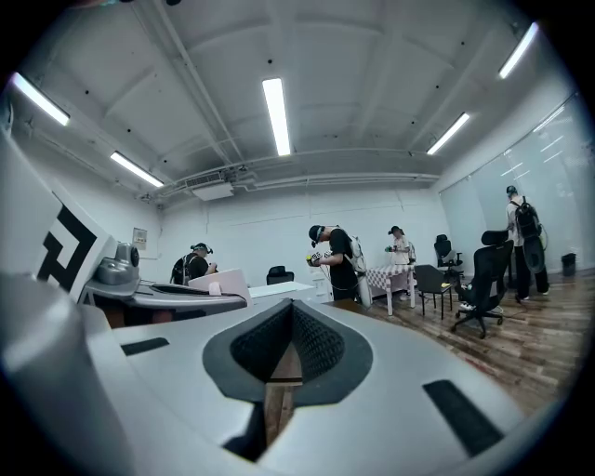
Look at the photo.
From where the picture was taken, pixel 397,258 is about 2.39 m away.
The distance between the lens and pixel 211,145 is 2.06 m.
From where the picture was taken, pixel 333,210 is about 3.09 m away.
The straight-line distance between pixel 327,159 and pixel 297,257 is 2.31 m.
